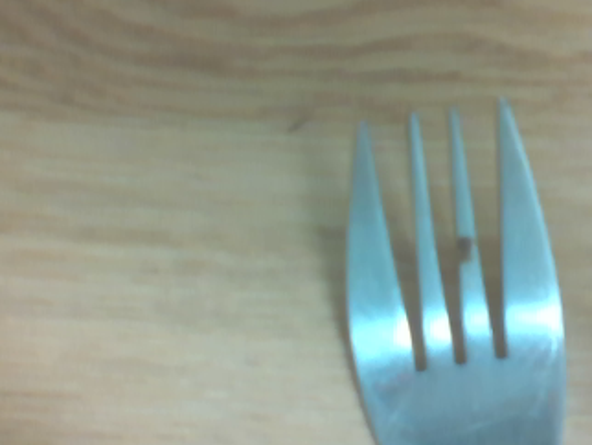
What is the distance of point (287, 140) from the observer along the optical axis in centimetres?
16.4

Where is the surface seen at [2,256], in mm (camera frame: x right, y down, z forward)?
(-43, 5, 165)

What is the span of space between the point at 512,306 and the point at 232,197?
0.04m

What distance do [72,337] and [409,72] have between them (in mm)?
63

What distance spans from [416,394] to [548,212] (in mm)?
33

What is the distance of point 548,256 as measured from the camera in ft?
0.53

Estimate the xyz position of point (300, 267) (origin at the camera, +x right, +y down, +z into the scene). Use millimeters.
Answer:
(1, 7, 163)

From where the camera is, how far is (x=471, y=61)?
0.535 ft

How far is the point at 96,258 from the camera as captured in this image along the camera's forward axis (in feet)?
0.54

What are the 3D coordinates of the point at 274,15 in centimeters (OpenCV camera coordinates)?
(-0.3, -3.0, 16.5)

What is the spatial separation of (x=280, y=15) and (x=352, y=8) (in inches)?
0.42

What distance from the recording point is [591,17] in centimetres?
16.2

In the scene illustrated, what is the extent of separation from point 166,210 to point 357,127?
0.03 m

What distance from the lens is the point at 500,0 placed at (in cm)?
16.3

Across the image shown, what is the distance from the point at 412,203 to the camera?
6.40 inches

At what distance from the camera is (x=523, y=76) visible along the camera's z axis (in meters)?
0.16

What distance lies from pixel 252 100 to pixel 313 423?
1.90 inches

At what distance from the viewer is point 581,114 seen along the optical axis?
0.532ft
